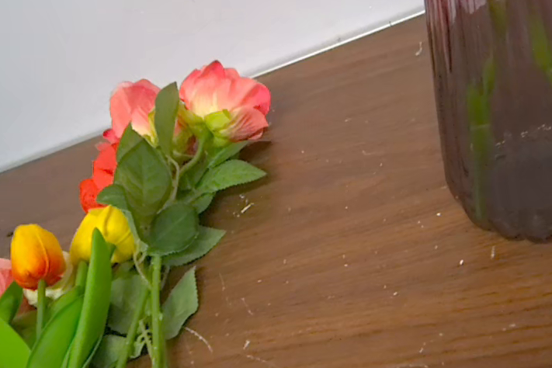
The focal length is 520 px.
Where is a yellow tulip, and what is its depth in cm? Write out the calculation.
Pixel: (38, 262)
Opposite edges: (25, 224), (43, 280)
Size in pixels = sqrt((43 - 25)^2 + (280 - 224)^2) = 59 px
True size: about 4.3 cm
Depth = focal length * true size / size in pixels = 520 * 4.3 / 59 = 37.9 cm
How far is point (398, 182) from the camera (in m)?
0.358
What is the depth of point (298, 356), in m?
0.293
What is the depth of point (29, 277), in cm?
36.9
